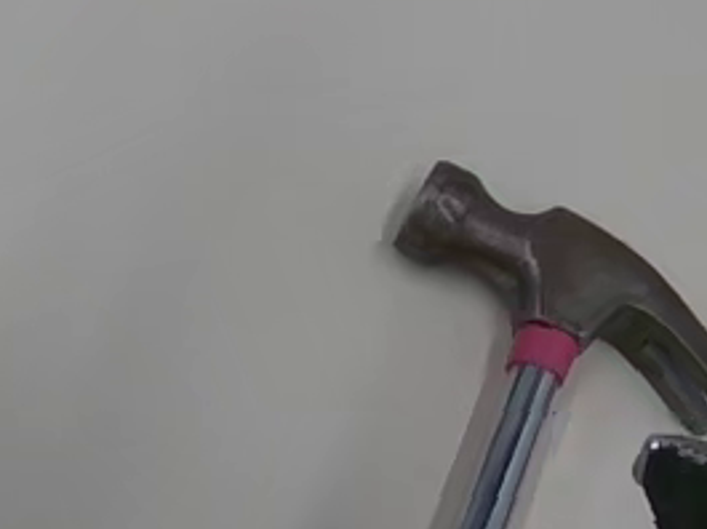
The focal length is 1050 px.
Input: Which of these two is further from the camera: the point at <414, 201>, the point at <62, 458>?
Output: The point at <414, 201>.
Input: Can you measure the point at <62, 458> to the hammer @ <548, 276>?
Output: 3.8 in.
Input: Need depth of the hammer @ <548, 276> from the camera.
Output: 8.1 in.
Input: How far does the camera sit from the point at <20, 161>?
Output: 8.0 in.
